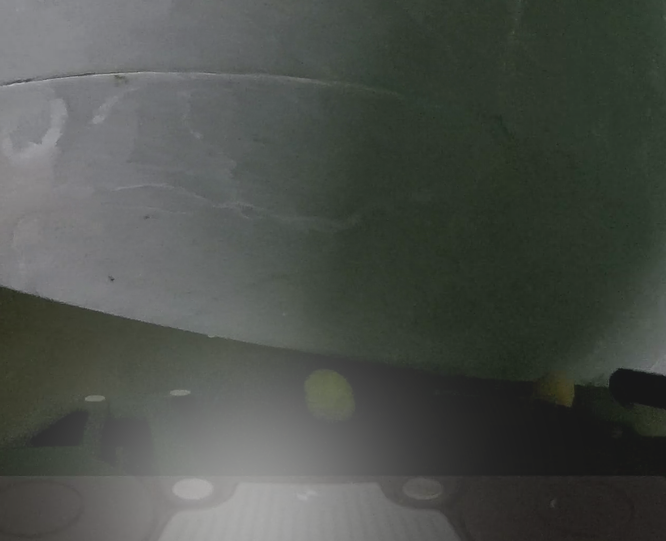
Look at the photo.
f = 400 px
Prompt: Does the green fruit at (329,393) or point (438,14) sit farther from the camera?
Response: The green fruit at (329,393), it's more distant.

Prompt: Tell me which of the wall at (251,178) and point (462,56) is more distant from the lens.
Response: It's the wall at (251,178).

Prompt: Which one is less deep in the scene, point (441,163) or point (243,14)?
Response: Point (243,14), I think.

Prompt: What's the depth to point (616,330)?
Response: Maybe 19.6 centimeters.

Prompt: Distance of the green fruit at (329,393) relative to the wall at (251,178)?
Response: Estimated: 10.0 centimeters.

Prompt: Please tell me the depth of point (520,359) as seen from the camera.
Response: Somewhere near 21.4 centimeters.

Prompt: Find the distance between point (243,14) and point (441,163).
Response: approx 9.2 centimeters

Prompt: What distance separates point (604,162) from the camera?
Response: About 13.5 centimeters.

